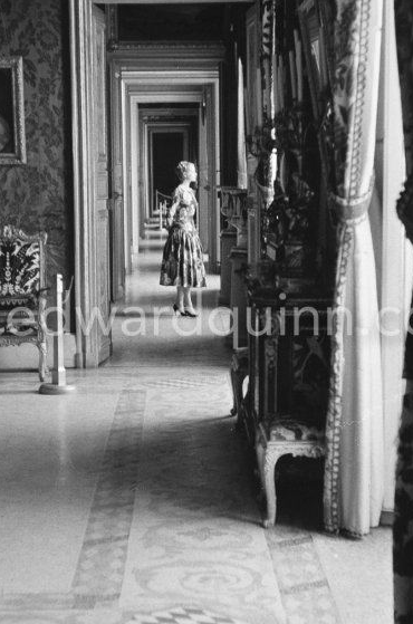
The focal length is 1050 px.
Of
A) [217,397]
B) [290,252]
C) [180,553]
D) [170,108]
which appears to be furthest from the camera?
[170,108]

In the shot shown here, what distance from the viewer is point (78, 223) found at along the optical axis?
8.18 m

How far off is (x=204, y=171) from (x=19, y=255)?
28.7 ft

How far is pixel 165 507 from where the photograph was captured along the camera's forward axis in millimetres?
4839

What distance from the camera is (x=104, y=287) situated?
343 inches

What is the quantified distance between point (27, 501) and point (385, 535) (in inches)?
65.9

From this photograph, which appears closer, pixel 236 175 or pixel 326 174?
pixel 326 174

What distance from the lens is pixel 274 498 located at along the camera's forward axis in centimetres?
457

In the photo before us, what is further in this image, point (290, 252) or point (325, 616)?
point (290, 252)

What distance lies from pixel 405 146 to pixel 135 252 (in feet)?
58.3

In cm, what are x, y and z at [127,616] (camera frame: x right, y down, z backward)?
(-27, 105, -356)

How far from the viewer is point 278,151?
521 centimetres

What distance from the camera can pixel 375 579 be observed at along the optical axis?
390 cm

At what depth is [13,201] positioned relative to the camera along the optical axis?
8.24 metres

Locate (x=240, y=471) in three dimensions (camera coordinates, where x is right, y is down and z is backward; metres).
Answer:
(0.18, 0.84, -5.44)

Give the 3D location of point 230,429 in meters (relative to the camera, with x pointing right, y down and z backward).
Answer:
(0.15, 0.72, -6.37)

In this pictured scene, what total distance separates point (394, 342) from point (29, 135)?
15.0ft

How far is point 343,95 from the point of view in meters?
4.18

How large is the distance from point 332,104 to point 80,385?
3925 millimetres

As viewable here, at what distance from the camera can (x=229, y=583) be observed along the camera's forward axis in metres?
3.88

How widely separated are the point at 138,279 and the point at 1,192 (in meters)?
6.95

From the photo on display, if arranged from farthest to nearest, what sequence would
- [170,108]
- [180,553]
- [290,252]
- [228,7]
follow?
[170,108]
[228,7]
[290,252]
[180,553]
